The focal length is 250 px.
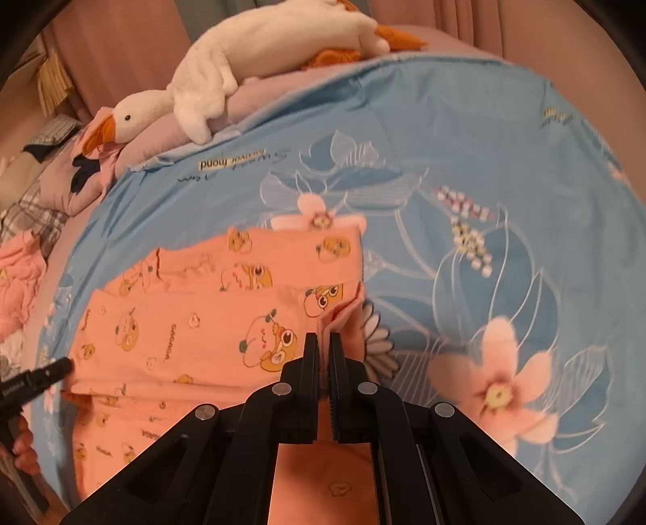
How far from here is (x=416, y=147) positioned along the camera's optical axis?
10.05 inches

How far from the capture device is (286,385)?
0.247 feet

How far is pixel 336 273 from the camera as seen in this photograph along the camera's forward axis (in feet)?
0.583

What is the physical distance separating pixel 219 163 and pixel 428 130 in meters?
0.306

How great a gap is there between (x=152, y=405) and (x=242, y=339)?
0.105 metres

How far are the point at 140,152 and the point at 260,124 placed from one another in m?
0.332

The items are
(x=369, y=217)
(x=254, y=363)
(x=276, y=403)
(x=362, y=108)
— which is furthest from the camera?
(x=362, y=108)

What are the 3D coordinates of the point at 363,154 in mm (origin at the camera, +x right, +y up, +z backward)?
(50, 147, -267)

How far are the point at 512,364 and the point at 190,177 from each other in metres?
0.433

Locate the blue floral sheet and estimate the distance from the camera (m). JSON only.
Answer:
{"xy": [485, 162], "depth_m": 0.220}

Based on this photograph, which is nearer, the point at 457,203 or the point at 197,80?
the point at 457,203

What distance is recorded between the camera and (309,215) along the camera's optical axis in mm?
230

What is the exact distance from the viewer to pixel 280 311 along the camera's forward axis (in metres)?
0.170

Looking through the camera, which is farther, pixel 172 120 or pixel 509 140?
pixel 172 120

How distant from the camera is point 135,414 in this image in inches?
5.76

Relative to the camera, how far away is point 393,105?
31.8 cm

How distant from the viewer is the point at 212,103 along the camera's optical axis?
0.341m

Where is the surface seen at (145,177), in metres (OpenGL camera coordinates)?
(-0.383, 0.218, -0.411)

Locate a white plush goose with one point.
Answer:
[263, 53]
